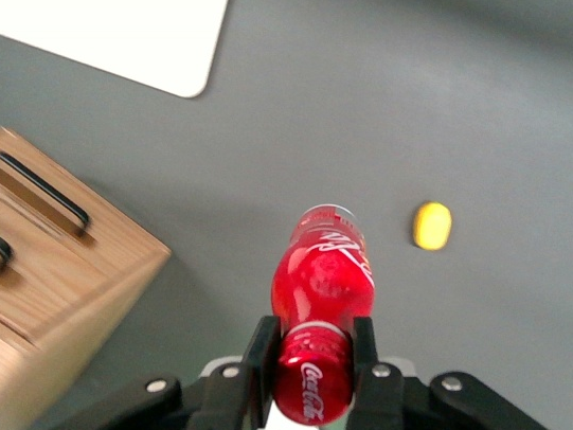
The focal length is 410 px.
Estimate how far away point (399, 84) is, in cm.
64.9
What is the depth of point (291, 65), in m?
0.647
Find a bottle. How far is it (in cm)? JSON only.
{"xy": [323, 283], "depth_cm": 17.1}
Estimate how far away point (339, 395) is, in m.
0.123
